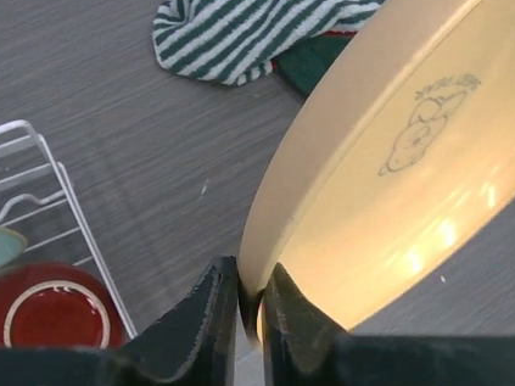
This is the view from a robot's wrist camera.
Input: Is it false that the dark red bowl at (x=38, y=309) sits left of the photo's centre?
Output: no
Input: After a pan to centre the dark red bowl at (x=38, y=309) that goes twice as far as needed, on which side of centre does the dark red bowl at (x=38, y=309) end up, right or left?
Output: right
